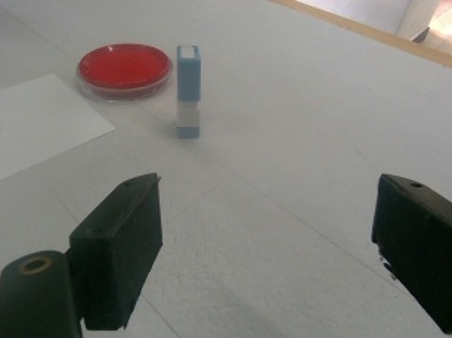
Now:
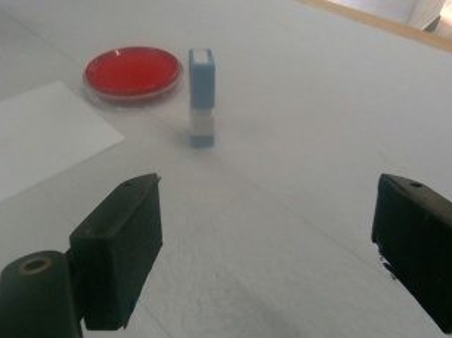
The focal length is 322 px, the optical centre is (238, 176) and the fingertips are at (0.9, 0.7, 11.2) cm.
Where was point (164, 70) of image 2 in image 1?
[155, 66]
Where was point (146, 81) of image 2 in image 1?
[137, 76]
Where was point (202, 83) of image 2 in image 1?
[189, 77]
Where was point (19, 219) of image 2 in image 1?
[13, 199]
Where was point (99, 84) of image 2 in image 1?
[92, 77]
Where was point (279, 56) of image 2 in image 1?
[266, 57]
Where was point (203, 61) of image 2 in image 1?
[189, 56]
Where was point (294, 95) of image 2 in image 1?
[279, 93]
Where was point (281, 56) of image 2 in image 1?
[268, 57]
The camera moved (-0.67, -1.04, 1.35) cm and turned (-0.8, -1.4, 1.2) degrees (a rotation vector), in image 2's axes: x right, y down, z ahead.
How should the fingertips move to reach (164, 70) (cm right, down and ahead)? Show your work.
In image 1: (155, 66)
Lens distortion: small
Corrected for the turn = (155, 66) rotated by (0.8, 1.4, -1.2) degrees = (161, 63)
Disparity in y = 63 - 70 = -7 px, too small to triangulate
Estimated depth ≈ 26.9 cm
Right of the camera = (x - centre x) × depth / focal length = (164 - 238) × 26.9 / 322 = -6.2 cm
Down from the camera = (y - centre y) × depth / focal length = (70 - 176) × 26.9 / 322 = -8.9 cm
Offset = (right, down, depth) - fingertips = (-6.2, -8.9, 26.9) - (0.9, 0.7, 11.2) = (-7.1, -9.6, 15.7) cm
Between the fingers? no
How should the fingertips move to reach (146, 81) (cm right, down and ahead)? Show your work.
In image 1: (137, 76)
Lens distortion: small
Corrected for the turn = (137, 76) rotated by (0.8, 1.4, -1.2) degrees = (143, 74)
Disparity in y = 74 - 81 = -7 px, too small to triangulate
Estimated depth ≈ 25.5 cm
Right of the camera = (x - centre x) × depth / focal length = (146 - 238) × 25.5 / 322 = -7.3 cm
Down from the camera = (y - centre y) × depth / focal length = (81 - 176) × 25.5 / 322 = -7.5 cm
Offset = (right, down, depth) - fingertips = (-7.3, -7.5, 25.5) - (0.9, 0.7, 11.2) = (-8.2, -8.2, 14.3) cm
Between the fingers? no
